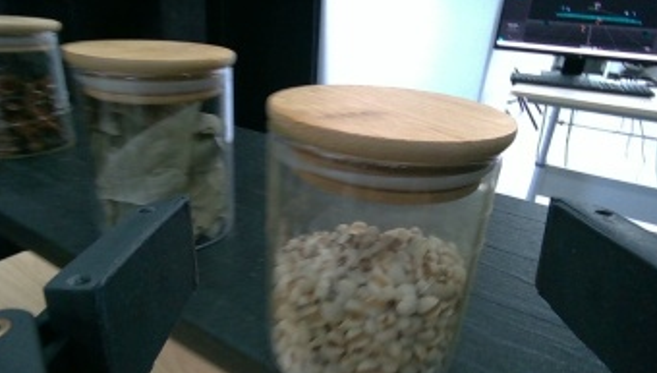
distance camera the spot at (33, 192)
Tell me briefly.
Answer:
237 millimetres or so.
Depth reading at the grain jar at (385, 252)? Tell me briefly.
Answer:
Estimated at 103 millimetres.
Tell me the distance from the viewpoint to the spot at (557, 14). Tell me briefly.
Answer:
Approximately 1500 millimetres.
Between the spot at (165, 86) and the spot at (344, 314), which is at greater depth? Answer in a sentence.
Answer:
The spot at (165, 86) is the farther one.
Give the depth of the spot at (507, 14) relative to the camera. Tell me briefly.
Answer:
1555 millimetres from the camera.
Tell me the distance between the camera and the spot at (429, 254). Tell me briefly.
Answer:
Maybe 106 millimetres.
